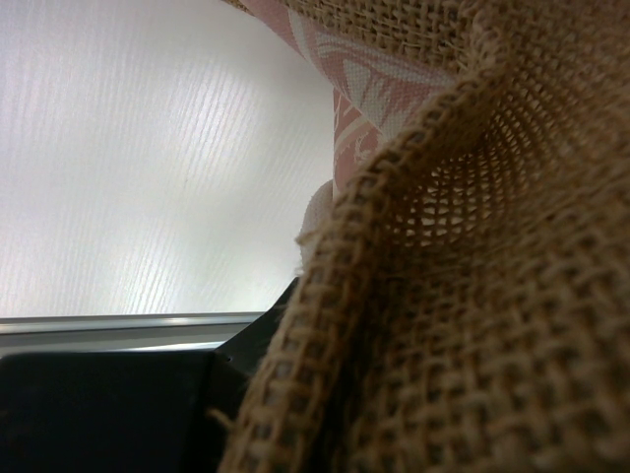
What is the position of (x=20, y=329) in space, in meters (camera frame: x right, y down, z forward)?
(-0.212, 0.065, 0.268)

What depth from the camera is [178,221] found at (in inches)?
10.56

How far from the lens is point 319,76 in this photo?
0.24 metres

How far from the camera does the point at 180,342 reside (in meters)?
0.36

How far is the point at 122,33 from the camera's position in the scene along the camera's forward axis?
0.597ft

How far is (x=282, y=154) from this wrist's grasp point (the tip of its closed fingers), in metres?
0.15

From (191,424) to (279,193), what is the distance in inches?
10.42

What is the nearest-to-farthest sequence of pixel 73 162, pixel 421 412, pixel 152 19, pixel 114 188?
pixel 421 412
pixel 152 19
pixel 73 162
pixel 114 188

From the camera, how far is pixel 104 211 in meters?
0.24

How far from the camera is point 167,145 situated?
0.751 ft

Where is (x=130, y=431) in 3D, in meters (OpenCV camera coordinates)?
(-0.015, 0.015, 0.029)

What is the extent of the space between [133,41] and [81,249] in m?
0.14

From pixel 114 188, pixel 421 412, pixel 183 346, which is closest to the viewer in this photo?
pixel 421 412

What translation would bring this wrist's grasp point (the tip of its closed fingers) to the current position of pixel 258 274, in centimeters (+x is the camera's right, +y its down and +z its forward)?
(-5.6, 1.4, 19.4)

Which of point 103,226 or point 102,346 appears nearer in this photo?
point 103,226

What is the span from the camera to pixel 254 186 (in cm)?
27.8

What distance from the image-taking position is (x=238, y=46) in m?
0.21

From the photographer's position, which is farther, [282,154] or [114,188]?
[282,154]

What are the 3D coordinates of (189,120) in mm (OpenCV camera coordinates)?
(-77, -68, 225)

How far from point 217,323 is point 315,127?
207 mm

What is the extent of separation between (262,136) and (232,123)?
0.02 metres

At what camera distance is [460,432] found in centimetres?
3.1

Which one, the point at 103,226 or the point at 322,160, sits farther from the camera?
the point at 322,160

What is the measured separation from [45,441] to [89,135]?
8.58 inches

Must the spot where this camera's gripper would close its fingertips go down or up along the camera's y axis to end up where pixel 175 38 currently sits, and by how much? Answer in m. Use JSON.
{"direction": "up", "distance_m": 0.120}

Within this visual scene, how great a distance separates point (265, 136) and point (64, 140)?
113mm

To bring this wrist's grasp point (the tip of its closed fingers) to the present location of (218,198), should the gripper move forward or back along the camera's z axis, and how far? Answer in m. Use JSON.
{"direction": "forward", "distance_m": 0.121}
